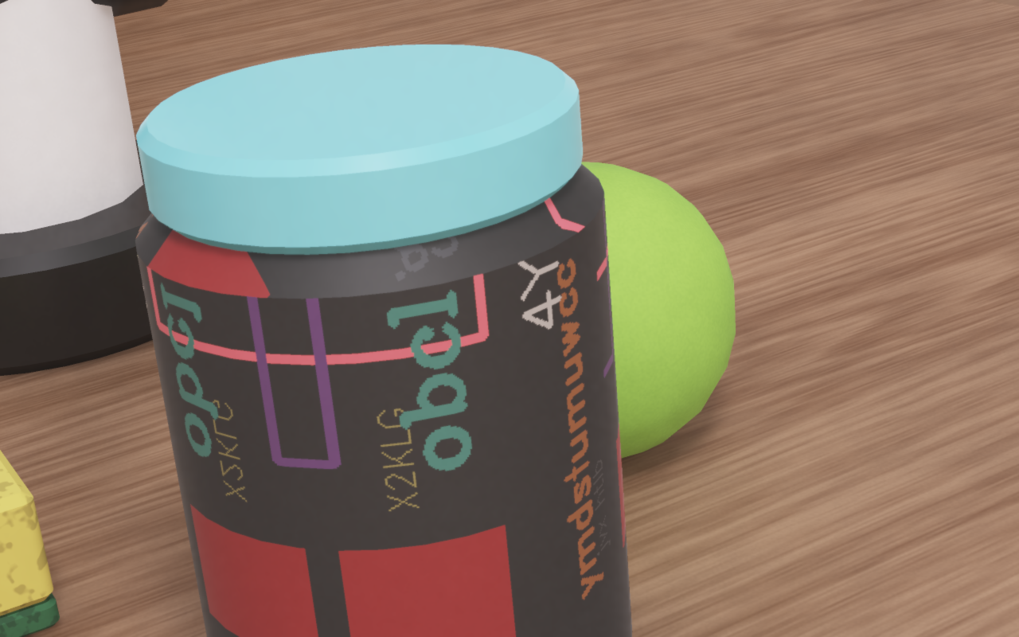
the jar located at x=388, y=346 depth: 0.25 m
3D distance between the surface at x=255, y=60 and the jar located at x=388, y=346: 0.58 m
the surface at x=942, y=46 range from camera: 0.72 m
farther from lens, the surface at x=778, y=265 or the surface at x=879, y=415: the surface at x=778, y=265
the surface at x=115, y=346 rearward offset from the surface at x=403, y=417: 0.22 m
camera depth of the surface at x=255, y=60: 0.81 m
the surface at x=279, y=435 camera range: 0.26 m
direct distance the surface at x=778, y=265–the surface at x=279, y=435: 0.27 m
